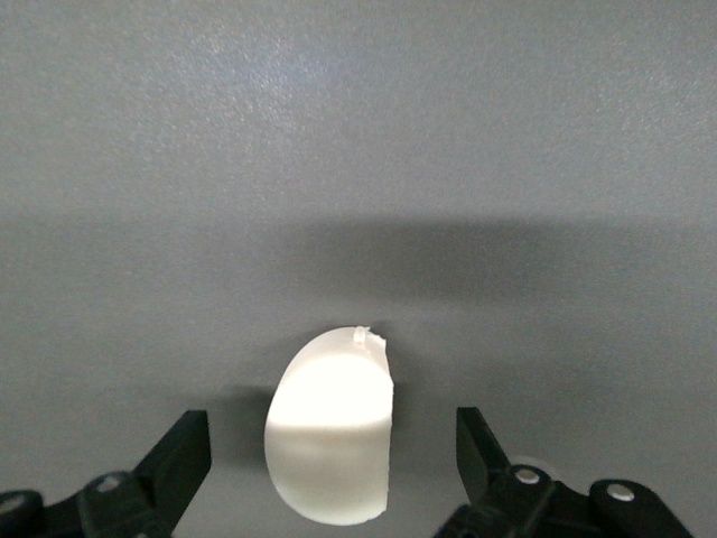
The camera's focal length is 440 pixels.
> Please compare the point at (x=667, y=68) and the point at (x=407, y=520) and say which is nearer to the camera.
The point at (x=667, y=68)
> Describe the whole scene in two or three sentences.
A smooth white object with a rounded left side and a straighter right side sits on a plain grey surface. Two black gripper fingers with silver screws come in from the bottom corners, one on each side of it. Light falls across the upper part of the object, and soft shadows lie on the surface around it.
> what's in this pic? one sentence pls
A white, rounded object with one flatter side on a grey surface, with black gripper fingers at the lower left and lower right.
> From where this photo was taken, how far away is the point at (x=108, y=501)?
10 cm
